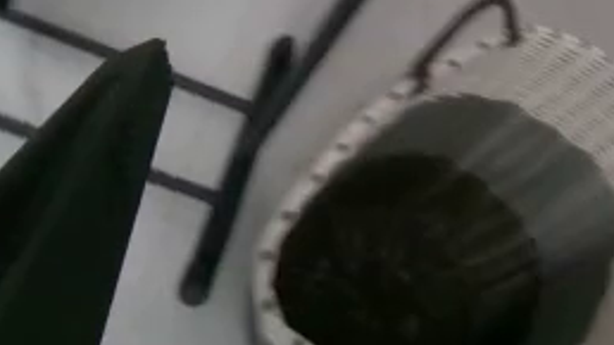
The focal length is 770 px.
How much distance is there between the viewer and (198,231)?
103.1 cm

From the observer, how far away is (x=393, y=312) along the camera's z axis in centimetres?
105.7

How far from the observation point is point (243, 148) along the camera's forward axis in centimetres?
103.7

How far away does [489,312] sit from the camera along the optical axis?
3.410 feet

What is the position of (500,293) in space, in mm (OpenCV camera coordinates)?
(262, 160, 1037)

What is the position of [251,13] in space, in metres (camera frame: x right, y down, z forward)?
(-0.080, -0.241, 1.155)

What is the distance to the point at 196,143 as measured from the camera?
1073 mm

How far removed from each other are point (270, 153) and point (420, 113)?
0.295m

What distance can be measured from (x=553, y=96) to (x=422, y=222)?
0.310 m

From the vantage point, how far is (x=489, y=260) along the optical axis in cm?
105.6

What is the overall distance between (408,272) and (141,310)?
351 millimetres

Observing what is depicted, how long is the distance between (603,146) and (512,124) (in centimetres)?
10.8

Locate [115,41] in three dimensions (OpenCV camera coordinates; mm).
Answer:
(-258, -183, 1085)

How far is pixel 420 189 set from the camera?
104.8 centimetres

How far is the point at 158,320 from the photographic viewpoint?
3.234 ft

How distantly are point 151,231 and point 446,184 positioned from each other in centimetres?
38.3

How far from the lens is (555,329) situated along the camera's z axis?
87.6 centimetres
